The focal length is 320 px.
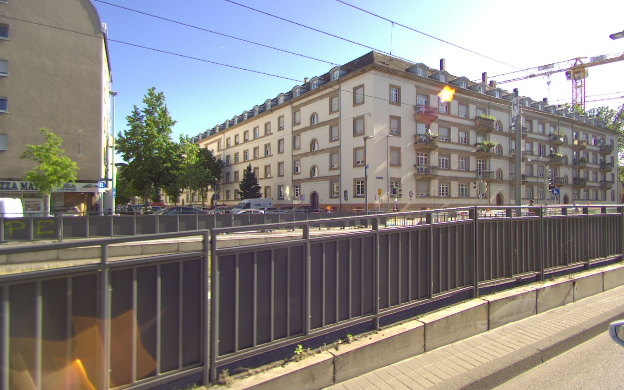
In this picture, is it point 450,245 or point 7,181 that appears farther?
point 7,181

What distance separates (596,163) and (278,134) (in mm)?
59257

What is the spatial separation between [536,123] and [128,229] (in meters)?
56.8

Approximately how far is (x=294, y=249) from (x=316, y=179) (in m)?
29.5

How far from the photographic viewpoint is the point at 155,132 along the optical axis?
106ft

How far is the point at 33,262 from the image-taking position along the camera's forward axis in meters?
8.11

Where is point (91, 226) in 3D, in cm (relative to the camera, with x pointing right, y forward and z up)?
(-763, 1096, -95)

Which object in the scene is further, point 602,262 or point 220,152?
point 220,152

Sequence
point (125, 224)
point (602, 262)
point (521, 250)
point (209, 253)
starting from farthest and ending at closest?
point (125, 224) > point (209, 253) > point (602, 262) > point (521, 250)

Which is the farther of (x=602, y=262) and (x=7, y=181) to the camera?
(x=7, y=181)

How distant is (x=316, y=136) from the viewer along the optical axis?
39.2 metres

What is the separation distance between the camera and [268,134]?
4823 centimetres

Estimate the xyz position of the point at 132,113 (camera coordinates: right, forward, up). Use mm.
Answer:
(-19860, 34962, 8767)

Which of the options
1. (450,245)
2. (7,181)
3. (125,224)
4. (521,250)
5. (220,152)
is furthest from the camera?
(220,152)

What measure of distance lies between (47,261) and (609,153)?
8554 centimetres

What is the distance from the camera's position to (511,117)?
4037mm

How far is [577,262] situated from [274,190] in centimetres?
4252

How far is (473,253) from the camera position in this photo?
3.55 meters

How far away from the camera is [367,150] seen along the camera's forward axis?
32.8 metres

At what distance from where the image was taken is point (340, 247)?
9828 mm

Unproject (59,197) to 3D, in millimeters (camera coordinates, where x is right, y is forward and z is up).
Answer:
(-21725, 27311, -22)

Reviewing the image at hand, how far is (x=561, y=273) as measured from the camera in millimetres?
4524

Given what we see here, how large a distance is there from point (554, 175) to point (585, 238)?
5788 centimetres
